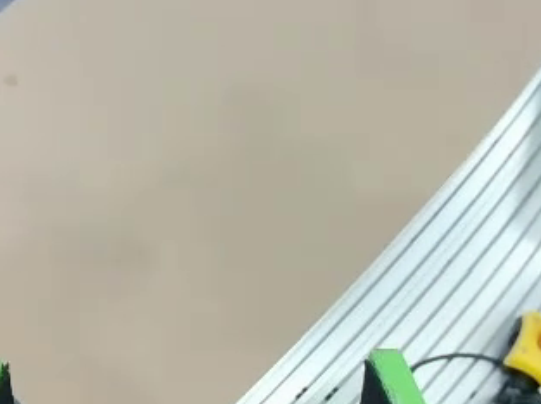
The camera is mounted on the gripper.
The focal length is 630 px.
the spot at pixel (519, 104) distance to camera:
943 mm
distance from camera to the spot at pixel (491, 361):
829 mm
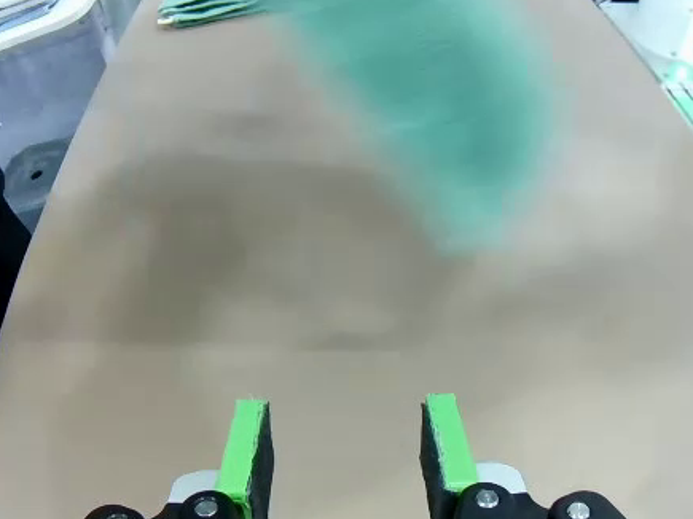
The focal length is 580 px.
the spot at pixel (37, 74) distance to camera:
2634 mm
distance from camera to the spot at pixel (214, 370):
359 mm
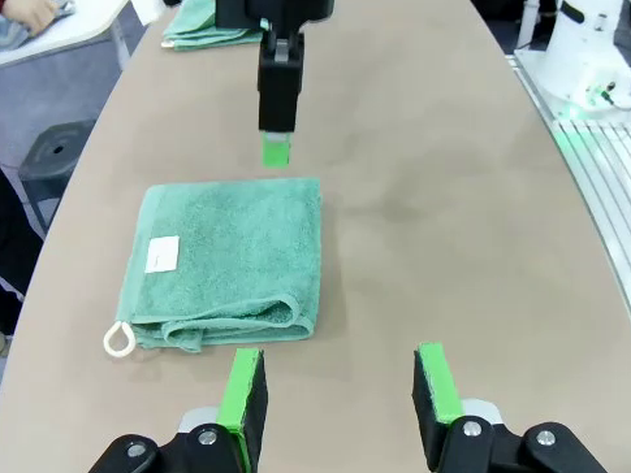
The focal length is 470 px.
the spot at pixel (383, 409) distance to camera:
343 mm
distance from camera to the spot at pixel (117, 298):
422 mm
